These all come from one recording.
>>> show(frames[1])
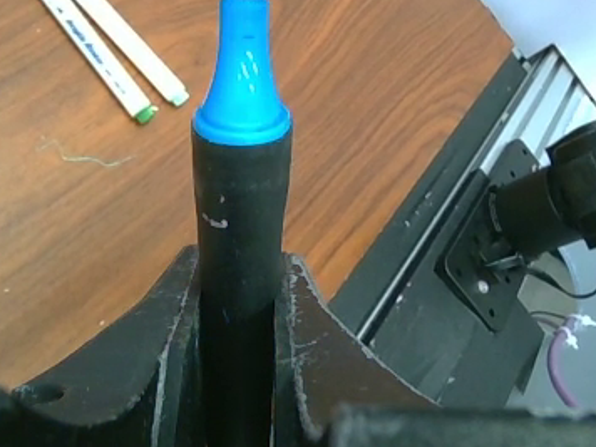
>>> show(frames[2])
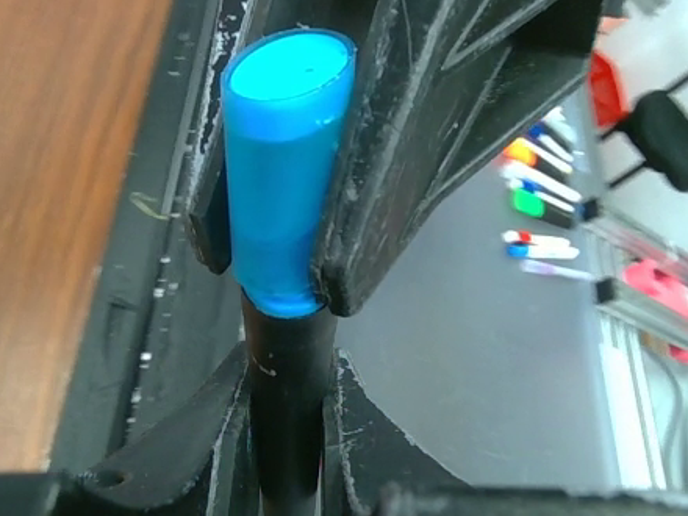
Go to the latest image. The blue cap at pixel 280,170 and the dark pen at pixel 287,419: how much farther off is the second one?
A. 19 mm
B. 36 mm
B.
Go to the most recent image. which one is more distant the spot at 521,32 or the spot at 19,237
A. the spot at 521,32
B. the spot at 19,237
B.
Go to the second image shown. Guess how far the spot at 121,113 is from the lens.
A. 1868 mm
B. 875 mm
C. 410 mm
C.
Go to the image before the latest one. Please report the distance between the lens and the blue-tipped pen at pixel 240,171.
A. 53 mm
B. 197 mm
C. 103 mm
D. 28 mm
C.
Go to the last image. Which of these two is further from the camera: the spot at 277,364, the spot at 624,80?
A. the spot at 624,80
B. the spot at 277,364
A.
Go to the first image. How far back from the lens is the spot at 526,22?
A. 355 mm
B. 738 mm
B.
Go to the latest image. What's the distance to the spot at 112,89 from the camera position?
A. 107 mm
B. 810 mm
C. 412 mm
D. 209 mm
C.
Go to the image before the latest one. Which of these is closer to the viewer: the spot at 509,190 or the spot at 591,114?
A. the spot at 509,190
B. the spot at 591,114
A.
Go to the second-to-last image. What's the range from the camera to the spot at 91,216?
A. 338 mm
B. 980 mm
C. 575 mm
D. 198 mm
A.
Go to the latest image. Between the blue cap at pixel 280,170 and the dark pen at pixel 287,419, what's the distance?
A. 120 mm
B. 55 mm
B.
